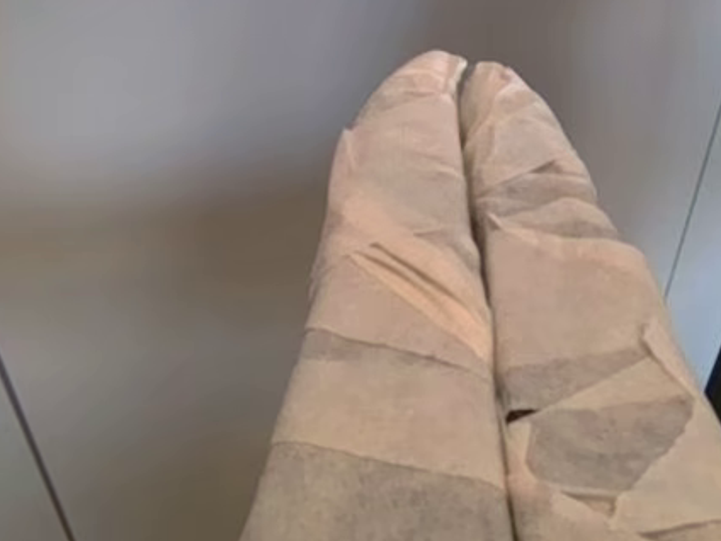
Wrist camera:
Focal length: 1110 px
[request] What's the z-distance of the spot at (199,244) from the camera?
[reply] The depth is 640 mm.
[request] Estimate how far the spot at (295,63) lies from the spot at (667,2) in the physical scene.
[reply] It's about 208 mm.
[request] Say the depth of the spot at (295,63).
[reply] Roughly 559 mm from the viewpoint.
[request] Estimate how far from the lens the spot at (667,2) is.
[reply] The depth is 600 mm.
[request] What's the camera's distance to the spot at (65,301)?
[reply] Around 643 mm.
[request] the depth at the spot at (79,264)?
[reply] The camera is 623 mm from the spot at (79,264).
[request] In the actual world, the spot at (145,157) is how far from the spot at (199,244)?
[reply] It's about 78 mm.
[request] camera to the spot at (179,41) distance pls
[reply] The camera is 527 mm from the spot at (179,41).
